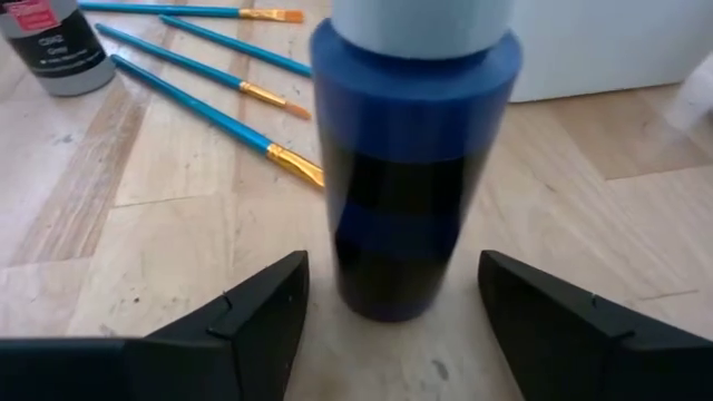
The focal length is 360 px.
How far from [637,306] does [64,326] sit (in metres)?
0.168

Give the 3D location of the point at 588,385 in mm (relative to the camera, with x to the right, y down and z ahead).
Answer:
(41, 33, 63)

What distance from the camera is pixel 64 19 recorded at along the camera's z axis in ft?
0.525

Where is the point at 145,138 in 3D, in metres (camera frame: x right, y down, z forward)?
(-0.094, -0.028, 0.157)

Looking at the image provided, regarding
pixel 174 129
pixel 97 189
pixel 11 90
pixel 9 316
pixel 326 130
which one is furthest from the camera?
pixel 11 90

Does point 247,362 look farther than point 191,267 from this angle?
No

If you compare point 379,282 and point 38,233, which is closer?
point 379,282

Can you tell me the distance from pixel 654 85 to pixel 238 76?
208 mm

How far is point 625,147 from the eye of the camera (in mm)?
147

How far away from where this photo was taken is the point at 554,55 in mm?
150

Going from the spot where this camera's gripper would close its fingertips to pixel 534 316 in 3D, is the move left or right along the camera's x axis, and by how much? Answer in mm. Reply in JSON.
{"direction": "right", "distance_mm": 28}

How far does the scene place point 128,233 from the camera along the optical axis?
0.125 m

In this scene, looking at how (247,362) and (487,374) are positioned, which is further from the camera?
(487,374)

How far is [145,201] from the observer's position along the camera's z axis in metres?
0.134

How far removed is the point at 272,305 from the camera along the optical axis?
2.91 inches

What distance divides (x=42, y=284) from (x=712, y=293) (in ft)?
0.675

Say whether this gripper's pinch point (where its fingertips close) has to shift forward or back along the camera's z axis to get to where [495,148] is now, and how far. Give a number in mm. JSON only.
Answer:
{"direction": "forward", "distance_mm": 39}

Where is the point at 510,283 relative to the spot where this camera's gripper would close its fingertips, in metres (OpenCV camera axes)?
(0.027, 0.002, -0.022)

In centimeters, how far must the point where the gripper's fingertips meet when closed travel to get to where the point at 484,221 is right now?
3.8

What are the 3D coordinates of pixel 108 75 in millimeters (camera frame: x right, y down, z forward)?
(-131, -66, 186)

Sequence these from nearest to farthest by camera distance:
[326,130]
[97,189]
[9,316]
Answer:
[326,130] → [9,316] → [97,189]

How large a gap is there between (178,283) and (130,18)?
0.215 meters

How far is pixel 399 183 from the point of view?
0.202 ft

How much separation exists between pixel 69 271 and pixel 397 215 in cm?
11.4

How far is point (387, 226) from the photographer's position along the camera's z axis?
0.231ft

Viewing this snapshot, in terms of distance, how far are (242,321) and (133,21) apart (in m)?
0.255

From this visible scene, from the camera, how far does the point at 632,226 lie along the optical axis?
122 millimetres
